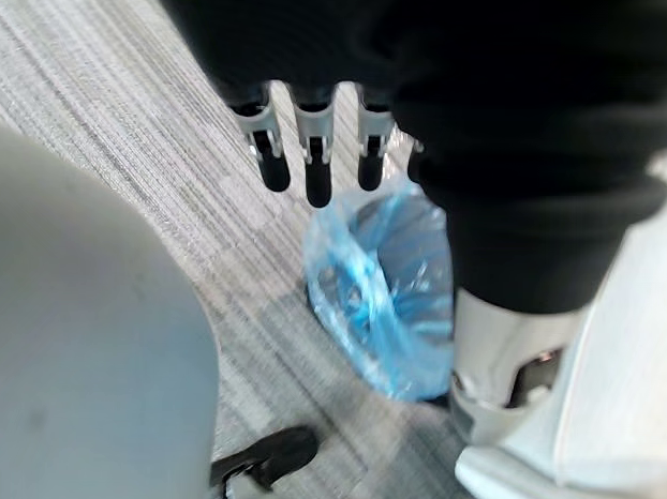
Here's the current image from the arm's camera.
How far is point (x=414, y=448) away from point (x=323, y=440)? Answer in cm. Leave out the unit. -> 18.1
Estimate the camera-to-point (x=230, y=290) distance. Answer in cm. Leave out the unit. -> 56.2
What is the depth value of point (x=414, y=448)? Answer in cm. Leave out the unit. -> 59.9
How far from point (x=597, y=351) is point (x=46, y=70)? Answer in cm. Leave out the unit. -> 90.4
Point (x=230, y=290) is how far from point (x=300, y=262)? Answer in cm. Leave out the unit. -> 13.4
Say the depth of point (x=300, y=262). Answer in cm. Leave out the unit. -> 61.1
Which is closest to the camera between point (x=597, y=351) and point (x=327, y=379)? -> point (x=597, y=351)
